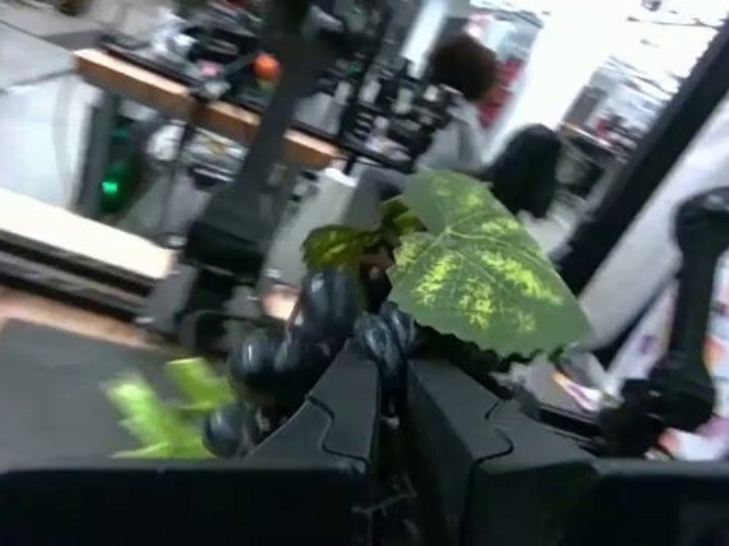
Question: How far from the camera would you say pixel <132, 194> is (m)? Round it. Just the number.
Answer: 2.12

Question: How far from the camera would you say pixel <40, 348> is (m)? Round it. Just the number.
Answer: 0.46

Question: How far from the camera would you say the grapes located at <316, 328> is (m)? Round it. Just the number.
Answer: 0.11

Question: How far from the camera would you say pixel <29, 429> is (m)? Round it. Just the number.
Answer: 0.39

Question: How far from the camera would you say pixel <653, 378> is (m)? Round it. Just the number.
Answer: 0.65

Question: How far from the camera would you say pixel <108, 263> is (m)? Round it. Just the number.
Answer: 0.58

